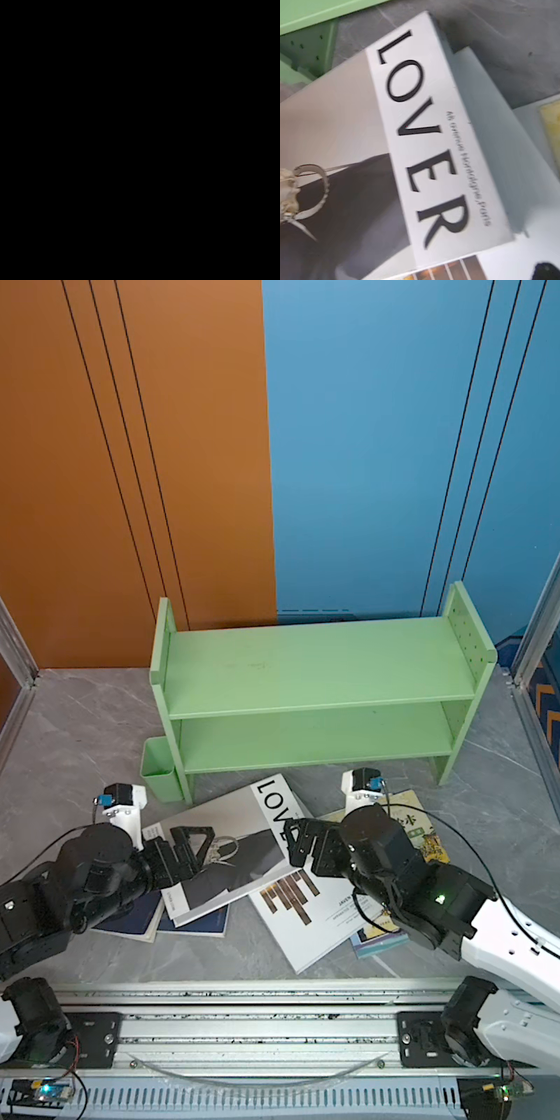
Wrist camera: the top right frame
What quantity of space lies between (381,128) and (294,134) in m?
0.100

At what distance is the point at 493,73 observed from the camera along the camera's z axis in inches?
12.26

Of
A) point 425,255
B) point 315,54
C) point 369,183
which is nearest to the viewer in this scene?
point 425,255

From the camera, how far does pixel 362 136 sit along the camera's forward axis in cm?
26.2

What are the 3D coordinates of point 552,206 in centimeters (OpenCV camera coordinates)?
(8.6, 3.9, 23.7)

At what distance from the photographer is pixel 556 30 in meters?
0.295

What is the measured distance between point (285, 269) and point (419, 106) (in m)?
0.166

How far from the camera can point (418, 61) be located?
25.5 cm

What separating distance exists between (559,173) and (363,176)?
150 mm

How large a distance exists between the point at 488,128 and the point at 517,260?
0.089 m

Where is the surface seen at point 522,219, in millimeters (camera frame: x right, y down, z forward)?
(68, 49, 241)

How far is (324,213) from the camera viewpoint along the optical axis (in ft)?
0.853

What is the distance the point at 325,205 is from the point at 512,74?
0.198 metres

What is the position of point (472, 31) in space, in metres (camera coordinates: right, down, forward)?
(0.052, -0.105, 0.331)

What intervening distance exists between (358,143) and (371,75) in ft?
0.189

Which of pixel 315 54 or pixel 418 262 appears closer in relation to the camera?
pixel 418 262

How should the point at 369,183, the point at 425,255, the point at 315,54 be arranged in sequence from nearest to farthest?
the point at 425,255, the point at 369,183, the point at 315,54

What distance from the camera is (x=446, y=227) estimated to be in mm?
218

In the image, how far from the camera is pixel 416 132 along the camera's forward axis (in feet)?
0.794

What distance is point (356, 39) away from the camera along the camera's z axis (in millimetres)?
401

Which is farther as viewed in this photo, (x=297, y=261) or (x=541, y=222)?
(x=297, y=261)

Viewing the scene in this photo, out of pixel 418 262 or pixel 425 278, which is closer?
pixel 418 262

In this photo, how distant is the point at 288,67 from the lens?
0.343m
